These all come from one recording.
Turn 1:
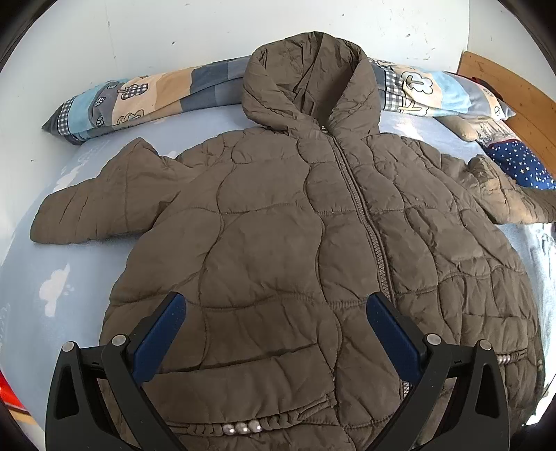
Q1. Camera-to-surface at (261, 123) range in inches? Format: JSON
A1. {"result_in": 14.3}

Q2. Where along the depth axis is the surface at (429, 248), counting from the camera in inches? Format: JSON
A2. {"result_in": 6.9}

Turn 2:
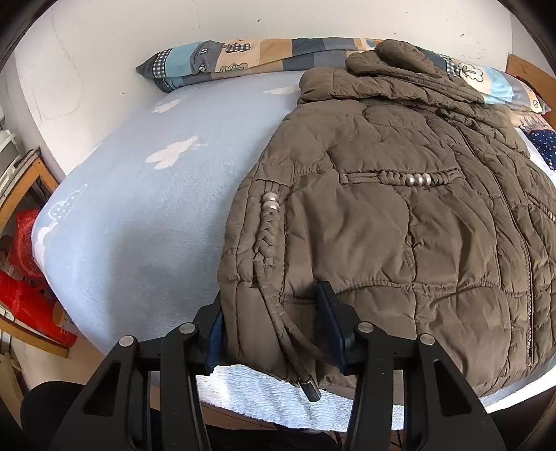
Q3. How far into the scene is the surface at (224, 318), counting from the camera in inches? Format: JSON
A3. {"result_in": 3.8}

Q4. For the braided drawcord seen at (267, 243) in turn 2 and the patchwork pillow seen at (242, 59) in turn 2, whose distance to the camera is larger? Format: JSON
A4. {"result": "patchwork pillow"}

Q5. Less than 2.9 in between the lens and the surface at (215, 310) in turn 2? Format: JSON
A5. {"result": false}

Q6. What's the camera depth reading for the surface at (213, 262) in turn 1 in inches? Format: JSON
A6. {"result_in": 6.7}

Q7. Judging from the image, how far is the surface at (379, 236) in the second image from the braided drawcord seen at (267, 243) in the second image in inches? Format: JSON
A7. {"result_in": 2.7}

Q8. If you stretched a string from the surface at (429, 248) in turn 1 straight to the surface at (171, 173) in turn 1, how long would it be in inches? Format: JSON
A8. {"result_in": 12.4}

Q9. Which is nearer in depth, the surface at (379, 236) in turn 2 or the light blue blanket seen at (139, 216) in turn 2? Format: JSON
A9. {"result": "surface at (379, 236) in turn 2"}

